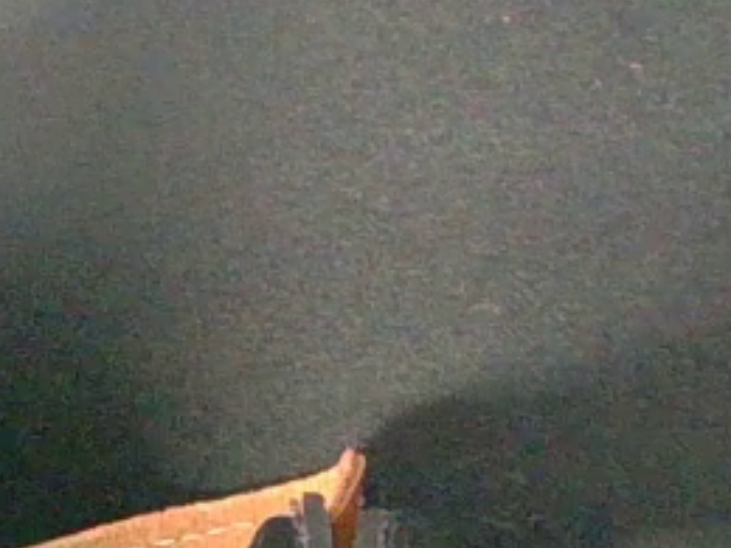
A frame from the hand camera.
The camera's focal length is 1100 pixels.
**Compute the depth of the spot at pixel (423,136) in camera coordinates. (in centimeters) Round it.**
Around 11 centimeters.

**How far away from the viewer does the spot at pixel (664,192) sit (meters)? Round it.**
Depth: 0.10 meters.

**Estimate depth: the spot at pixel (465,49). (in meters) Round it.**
Approximately 0.11 meters.

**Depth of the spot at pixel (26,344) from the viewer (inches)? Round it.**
The camera is 5 inches from the spot at pixel (26,344).

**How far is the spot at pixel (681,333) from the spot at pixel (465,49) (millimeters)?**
Best guess: 34 millimeters.

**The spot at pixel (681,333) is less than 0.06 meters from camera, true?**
no

